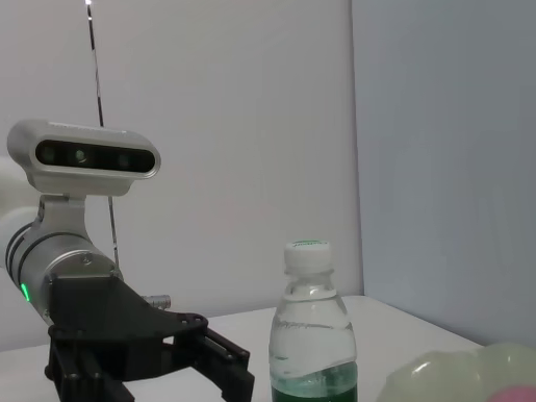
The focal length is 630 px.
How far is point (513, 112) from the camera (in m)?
0.644
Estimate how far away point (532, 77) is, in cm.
61.7
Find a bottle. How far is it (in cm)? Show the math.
Position in the image: (311, 343)
Endpoints: (270, 369), (356, 368)
Size in pixels = √((356 - 270)² + (369 - 368)²) = 86 px
Physical size ≈ 5.8 cm
Distance = focal length × physical size / size in pixels = 630 × 5.8 / 86 = 42.5 cm
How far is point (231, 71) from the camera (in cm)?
86.2
